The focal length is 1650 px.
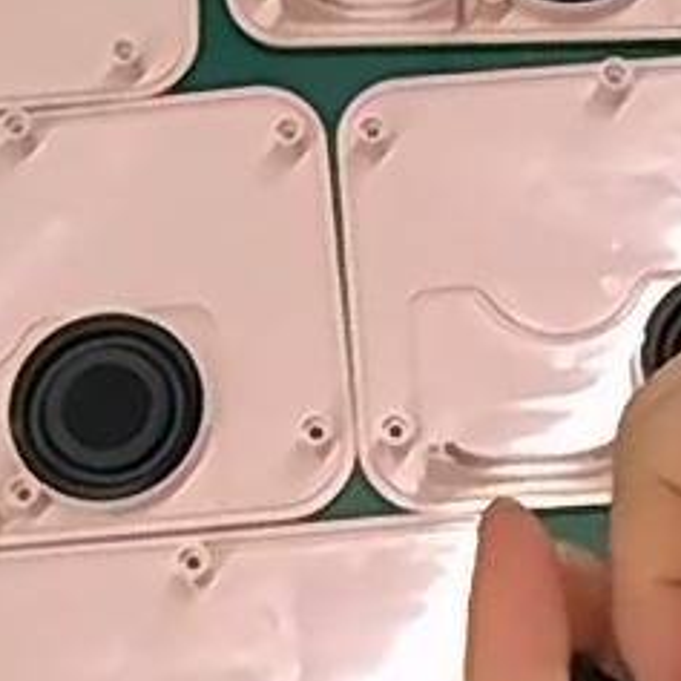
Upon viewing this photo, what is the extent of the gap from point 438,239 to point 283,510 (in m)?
0.07

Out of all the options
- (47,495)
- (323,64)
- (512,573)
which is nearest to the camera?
(512,573)

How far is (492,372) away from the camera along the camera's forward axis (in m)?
0.34

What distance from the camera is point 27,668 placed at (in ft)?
1.05

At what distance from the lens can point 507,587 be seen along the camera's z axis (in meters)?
0.25

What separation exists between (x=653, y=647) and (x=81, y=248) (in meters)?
0.17

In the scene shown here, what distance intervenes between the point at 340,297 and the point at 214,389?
1.29 inches

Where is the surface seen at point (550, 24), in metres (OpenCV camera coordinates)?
(0.047, -0.071, 0.367)

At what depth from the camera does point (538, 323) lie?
13.52 inches

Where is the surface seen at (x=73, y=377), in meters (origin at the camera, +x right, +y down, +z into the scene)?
(-0.055, 0.008, 0.335)

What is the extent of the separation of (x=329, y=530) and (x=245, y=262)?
60 mm

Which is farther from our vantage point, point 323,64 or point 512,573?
point 323,64

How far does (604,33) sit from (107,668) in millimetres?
173

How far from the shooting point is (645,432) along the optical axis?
0.771 ft

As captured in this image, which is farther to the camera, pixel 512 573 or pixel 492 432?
pixel 492 432

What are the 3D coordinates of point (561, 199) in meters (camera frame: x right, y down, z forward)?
(0.047, -0.030, 0.352)

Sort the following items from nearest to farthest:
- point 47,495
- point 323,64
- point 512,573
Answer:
point 512,573
point 47,495
point 323,64

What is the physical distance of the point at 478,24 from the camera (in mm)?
365

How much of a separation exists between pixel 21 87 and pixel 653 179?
141 millimetres

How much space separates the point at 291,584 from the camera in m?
0.33

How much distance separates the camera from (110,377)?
0.34m

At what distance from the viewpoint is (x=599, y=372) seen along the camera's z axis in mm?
339
